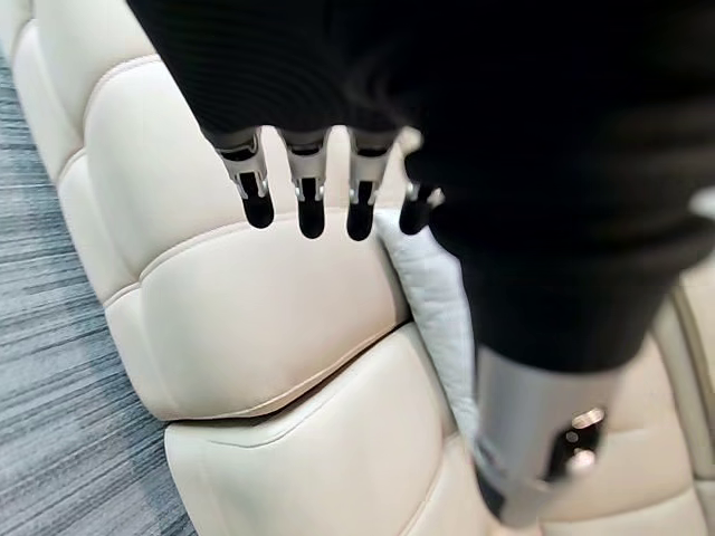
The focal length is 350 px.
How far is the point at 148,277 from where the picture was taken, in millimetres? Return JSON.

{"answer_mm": 388}

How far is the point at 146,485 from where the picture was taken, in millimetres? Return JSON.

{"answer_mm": 555}

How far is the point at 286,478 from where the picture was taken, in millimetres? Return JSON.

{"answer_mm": 371}

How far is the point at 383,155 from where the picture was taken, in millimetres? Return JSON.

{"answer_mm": 121}

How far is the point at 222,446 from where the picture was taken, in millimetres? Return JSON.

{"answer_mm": 406}

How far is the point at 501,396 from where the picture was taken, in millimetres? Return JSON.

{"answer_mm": 69}

